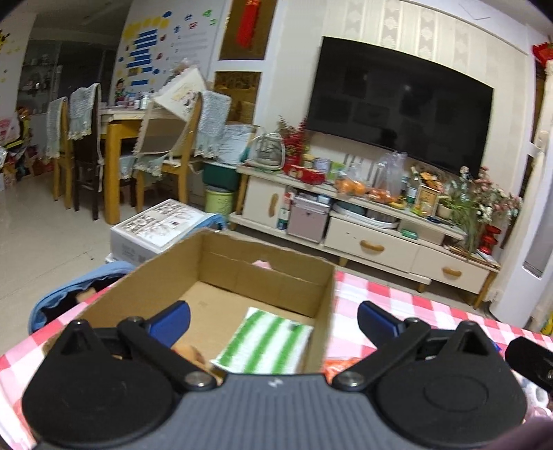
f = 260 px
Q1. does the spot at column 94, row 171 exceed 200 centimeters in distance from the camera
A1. no

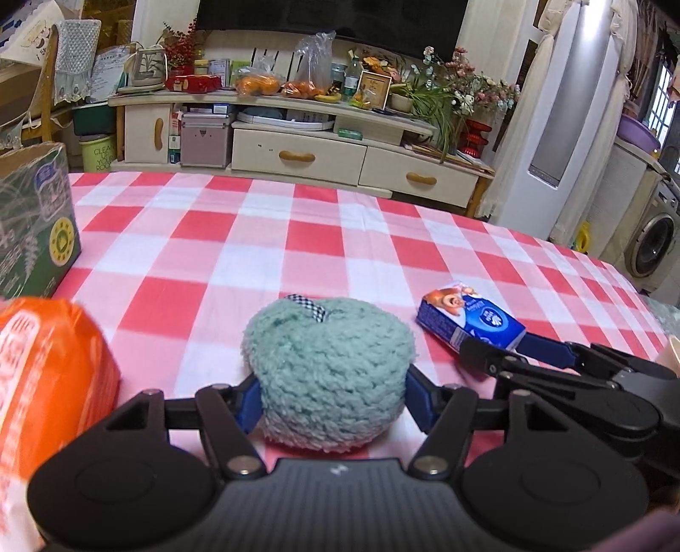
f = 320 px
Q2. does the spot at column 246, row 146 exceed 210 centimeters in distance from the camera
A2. no

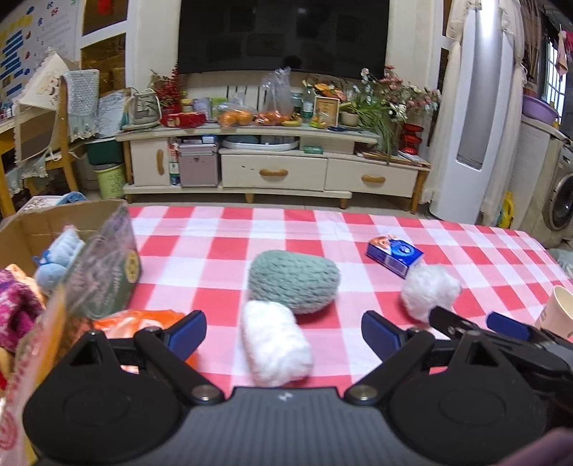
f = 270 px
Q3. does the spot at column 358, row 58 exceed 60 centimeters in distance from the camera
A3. yes

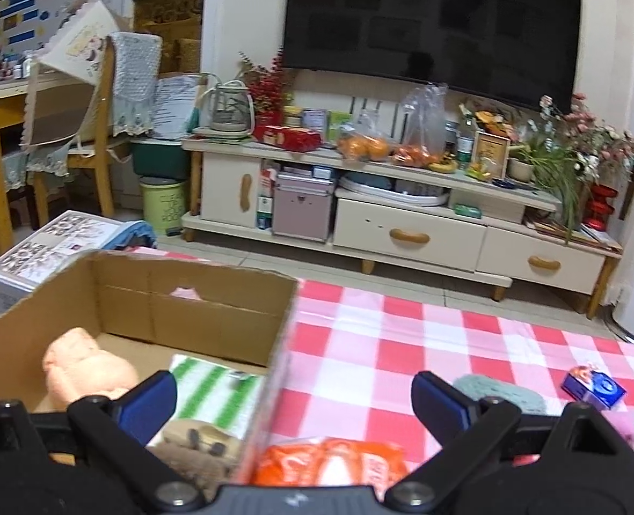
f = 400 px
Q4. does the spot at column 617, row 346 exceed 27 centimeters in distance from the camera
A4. yes

